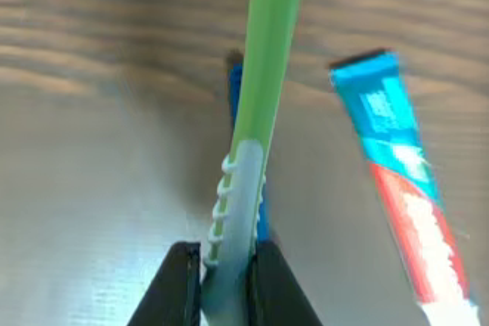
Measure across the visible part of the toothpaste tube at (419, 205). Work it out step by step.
Real size ≈ 2.7 cm
Endpoints: (387, 216), (441, 199)
Size in pixels = √((441 - 387)² + (216 - 199)²) = 57 px
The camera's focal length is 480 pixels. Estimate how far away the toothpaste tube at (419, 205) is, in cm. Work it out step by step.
Depth = focal length · real size / size in pixels = 480 · 2.7 / 57 = 22.7 cm
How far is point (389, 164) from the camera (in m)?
0.235
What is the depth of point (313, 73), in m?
0.250
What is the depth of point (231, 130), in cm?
24.4
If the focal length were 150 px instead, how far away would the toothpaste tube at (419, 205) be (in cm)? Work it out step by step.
Depth = focal length · real size / size in pixels = 150 · 2.7 / 57 = 7.1 cm
